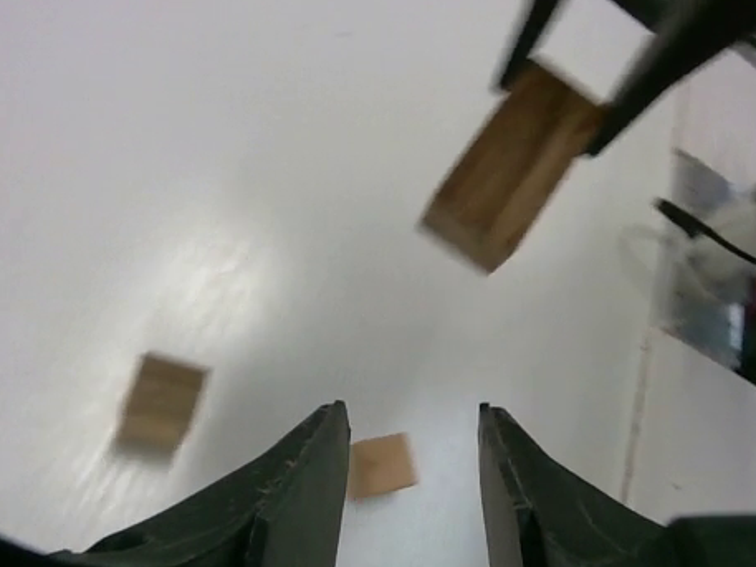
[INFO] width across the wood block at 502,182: 2.8cm.
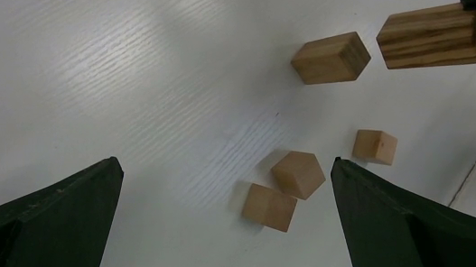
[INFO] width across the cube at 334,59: 3.8cm.
